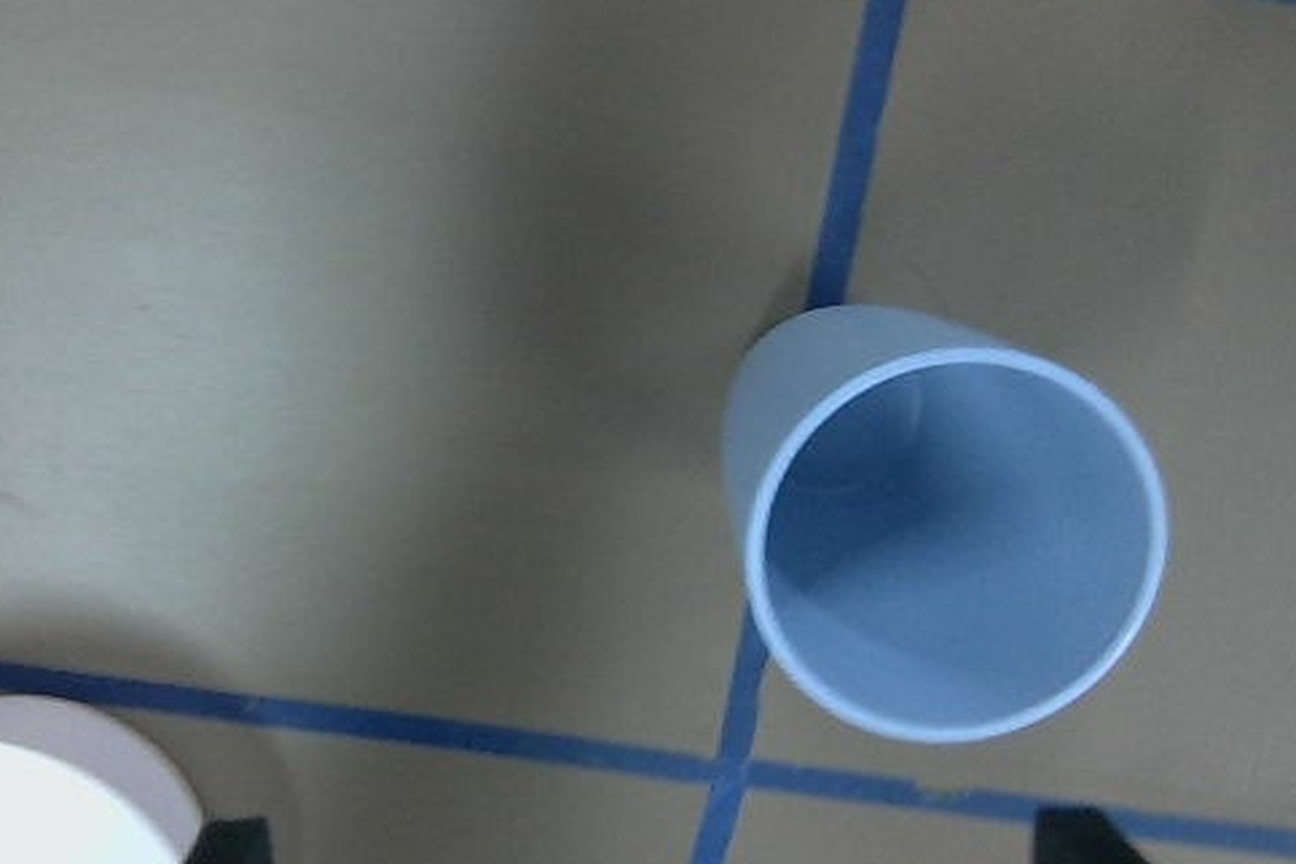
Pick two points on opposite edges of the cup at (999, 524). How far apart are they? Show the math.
Physical span: about 8.0 cm
Edges: (736, 524), (1165, 524)
Apparent span = 1165 - 736 = 429 px
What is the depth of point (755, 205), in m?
0.319
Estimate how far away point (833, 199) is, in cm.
31.8
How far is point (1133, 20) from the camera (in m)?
0.305
